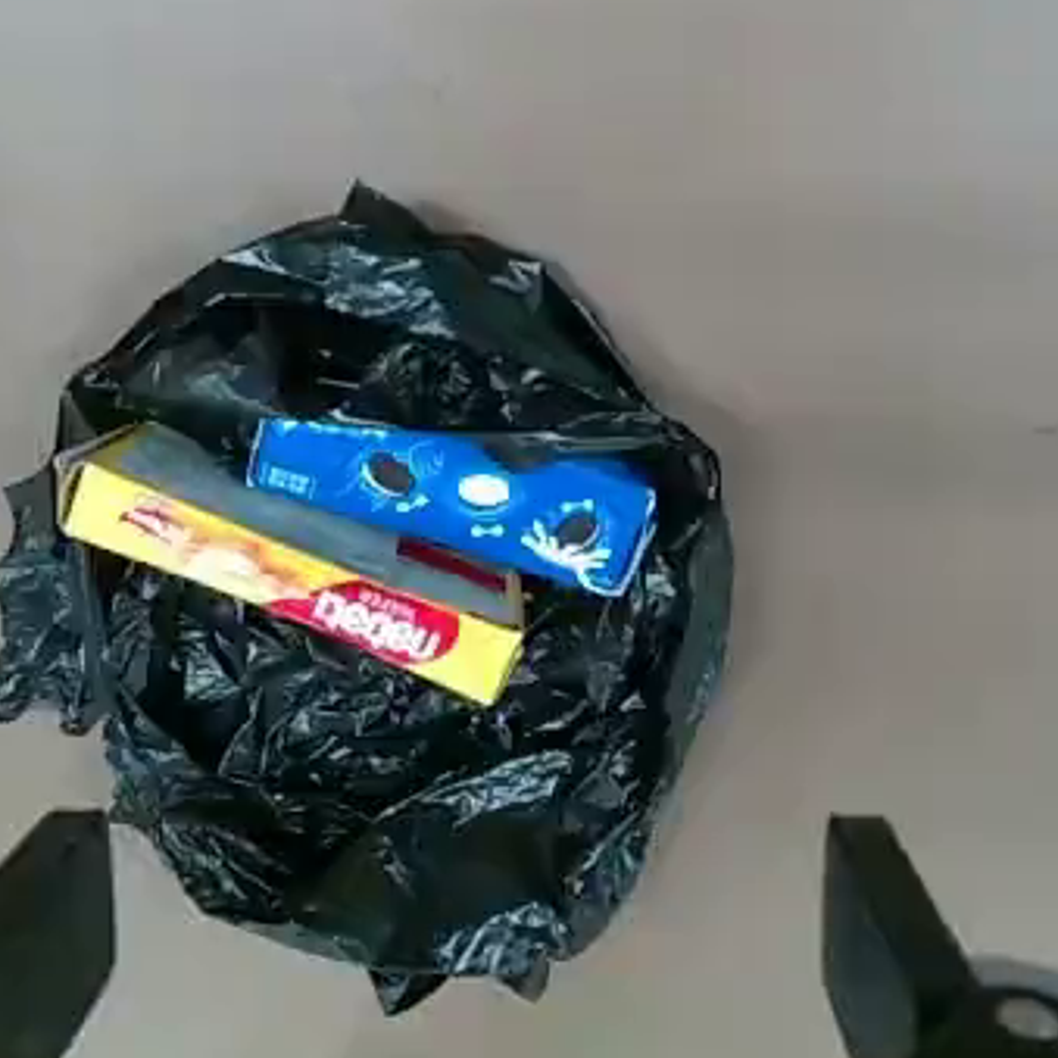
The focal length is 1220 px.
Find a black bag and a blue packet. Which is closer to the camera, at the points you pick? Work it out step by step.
Black bag: pixel (391, 828), depth ≈ 61.9 cm
Blue packet: pixel (566, 519), depth ≈ 53.7 cm
Depths: 53.7 < 61.9
Closer to the camera: blue packet
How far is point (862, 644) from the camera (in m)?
0.621
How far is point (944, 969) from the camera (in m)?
0.107
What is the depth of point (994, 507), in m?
0.601
